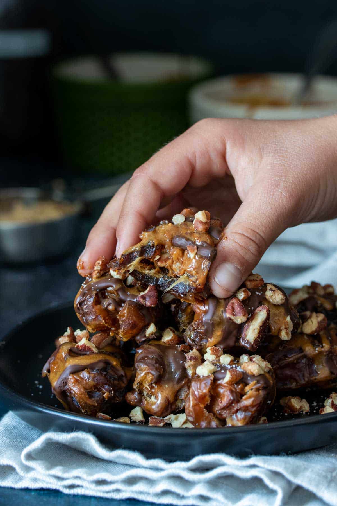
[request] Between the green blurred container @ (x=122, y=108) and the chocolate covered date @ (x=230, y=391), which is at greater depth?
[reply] The green blurred container
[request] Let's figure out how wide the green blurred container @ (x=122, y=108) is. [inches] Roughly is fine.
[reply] 4 in
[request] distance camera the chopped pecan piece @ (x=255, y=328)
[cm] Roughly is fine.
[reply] 37 cm
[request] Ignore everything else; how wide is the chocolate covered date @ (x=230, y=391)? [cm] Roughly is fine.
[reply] 3 cm
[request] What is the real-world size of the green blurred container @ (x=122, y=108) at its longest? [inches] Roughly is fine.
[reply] 6 in
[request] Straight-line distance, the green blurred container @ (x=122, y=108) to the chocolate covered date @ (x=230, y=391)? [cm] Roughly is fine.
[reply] 50 cm
